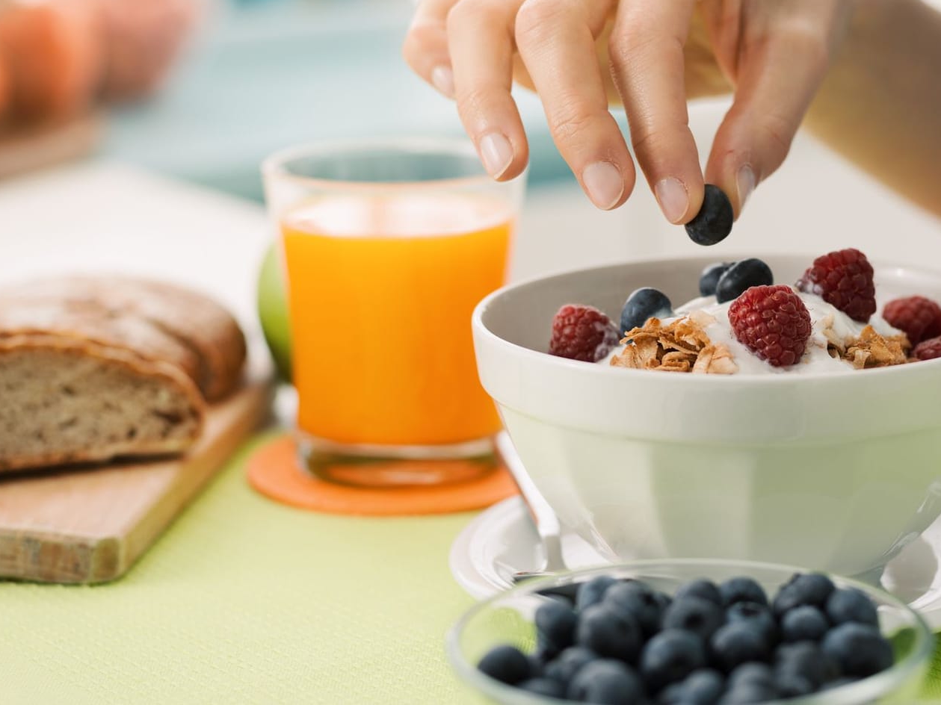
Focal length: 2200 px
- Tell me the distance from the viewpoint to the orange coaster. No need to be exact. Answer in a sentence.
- The orange coaster sits 737 mm from the camera.
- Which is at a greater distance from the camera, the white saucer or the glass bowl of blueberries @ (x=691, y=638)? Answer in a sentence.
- Of the white saucer and the glass bowl of blueberries @ (x=691, y=638), the camera is farther from the white saucer.
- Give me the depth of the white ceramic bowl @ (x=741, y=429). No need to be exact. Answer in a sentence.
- Relative to the camera, the white ceramic bowl @ (x=741, y=429) sits at a depth of 578 mm.
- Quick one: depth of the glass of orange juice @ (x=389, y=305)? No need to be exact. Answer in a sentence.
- The photo places the glass of orange juice @ (x=389, y=305) at a depth of 758 mm.
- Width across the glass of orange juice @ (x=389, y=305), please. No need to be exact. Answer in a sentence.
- The real-world width of the glass of orange juice @ (x=389, y=305) is close to 74 mm.
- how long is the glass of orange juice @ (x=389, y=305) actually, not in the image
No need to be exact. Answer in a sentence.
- Tip to tip, the glass of orange juice @ (x=389, y=305) measures about 118 mm.
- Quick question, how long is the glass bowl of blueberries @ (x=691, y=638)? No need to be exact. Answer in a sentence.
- The estimated length of the glass bowl of blueberries @ (x=691, y=638) is 112 mm.
